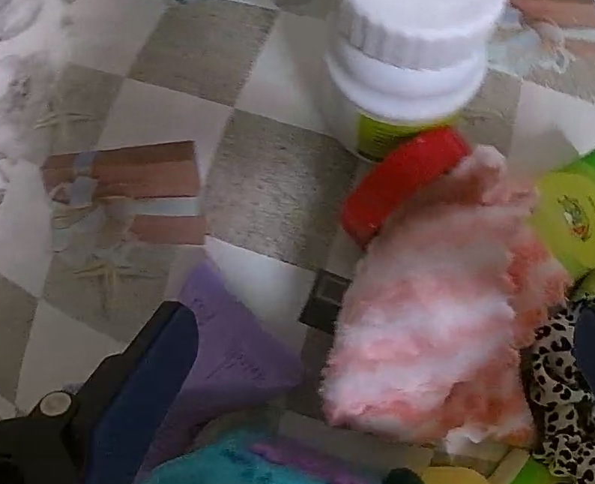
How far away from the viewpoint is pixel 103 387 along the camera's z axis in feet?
0.271

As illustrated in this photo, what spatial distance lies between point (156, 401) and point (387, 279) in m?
0.081

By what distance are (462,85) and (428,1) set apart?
0.038 m

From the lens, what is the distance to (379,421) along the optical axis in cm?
14.8

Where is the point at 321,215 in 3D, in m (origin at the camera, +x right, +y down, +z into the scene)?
(0.011, -0.012, 0.203)

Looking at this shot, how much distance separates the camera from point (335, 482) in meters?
0.137

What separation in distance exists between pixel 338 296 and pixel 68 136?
165mm

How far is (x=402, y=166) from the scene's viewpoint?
151 millimetres

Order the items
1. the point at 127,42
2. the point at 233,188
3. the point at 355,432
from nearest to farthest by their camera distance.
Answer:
the point at 355,432 → the point at 233,188 → the point at 127,42

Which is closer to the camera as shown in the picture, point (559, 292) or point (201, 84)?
point (559, 292)

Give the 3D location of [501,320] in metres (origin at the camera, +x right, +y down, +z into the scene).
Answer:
(0.062, 0.026, 0.132)

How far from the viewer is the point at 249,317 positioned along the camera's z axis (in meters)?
0.191

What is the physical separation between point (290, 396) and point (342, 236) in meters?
0.074

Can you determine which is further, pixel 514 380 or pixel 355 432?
pixel 355 432

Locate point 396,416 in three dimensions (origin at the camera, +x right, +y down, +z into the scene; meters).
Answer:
(0.031, 0.060, 0.147)

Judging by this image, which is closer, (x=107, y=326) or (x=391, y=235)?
(x=391, y=235)

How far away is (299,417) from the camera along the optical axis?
0.623 ft

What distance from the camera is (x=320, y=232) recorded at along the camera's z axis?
0.201m

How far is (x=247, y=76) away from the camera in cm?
21.9

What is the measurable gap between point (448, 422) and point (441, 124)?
4.23 inches

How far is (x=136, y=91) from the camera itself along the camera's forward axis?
0.737 ft

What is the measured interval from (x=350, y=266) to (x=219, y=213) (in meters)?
0.063

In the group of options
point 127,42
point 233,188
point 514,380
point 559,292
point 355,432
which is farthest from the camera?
point 127,42
